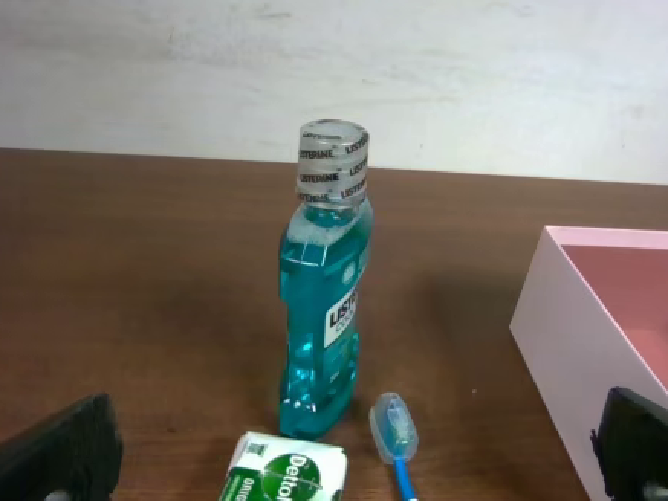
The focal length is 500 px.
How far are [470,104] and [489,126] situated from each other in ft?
0.129

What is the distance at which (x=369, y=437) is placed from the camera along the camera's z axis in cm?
29.0

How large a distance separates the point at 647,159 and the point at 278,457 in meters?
0.626

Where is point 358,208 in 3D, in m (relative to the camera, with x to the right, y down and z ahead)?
(0.012, -0.020, 0.235)

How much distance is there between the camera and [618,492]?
0.285 feet

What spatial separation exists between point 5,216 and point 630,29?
0.686 meters

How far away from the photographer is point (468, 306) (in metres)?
0.402

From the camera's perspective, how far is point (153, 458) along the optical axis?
0.272 metres

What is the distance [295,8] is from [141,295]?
1.129 feet

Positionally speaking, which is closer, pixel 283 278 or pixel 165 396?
pixel 283 278

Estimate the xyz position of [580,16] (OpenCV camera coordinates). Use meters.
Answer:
(0.277, -0.264, 0.534)

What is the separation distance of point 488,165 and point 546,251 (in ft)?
1.057

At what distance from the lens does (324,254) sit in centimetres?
22.0

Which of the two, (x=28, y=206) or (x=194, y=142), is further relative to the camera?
(x=194, y=142)

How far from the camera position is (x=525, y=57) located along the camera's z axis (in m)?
0.558

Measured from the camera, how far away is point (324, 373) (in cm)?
26.1

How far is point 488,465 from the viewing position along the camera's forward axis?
27.8cm

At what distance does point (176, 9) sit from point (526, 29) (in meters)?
0.385

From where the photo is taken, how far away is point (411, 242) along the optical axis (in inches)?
18.96

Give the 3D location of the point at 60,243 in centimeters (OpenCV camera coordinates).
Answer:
(-23.6, -0.6, 44.3)

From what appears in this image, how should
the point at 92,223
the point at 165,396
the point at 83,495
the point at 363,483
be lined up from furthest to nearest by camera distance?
the point at 92,223 > the point at 165,396 > the point at 363,483 > the point at 83,495

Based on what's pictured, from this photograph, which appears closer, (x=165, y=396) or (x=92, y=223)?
(x=165, y=396)

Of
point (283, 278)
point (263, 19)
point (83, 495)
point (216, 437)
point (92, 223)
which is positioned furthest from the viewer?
point (263, 19)
